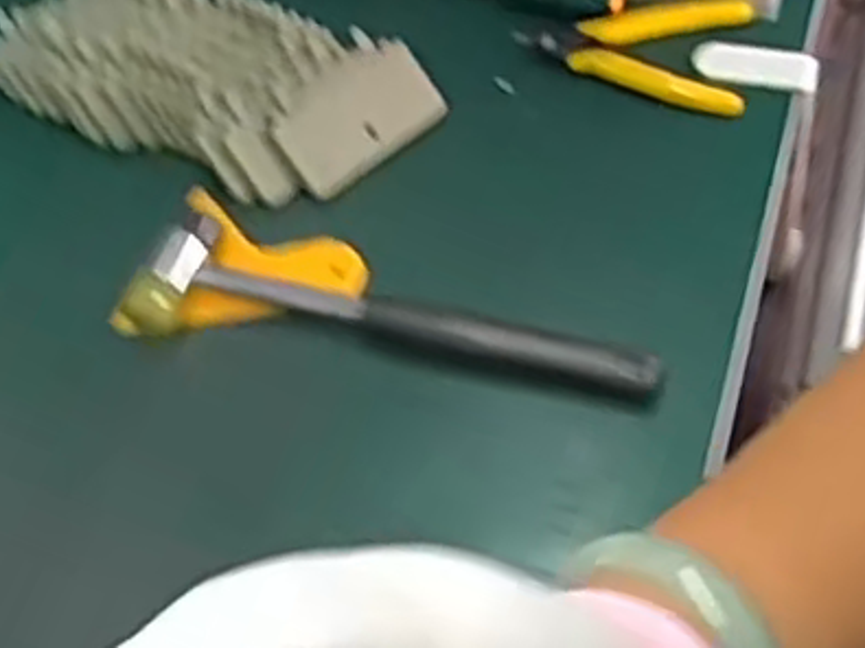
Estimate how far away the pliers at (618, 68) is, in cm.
67.0
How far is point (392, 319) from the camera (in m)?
0.549
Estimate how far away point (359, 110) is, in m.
0.628
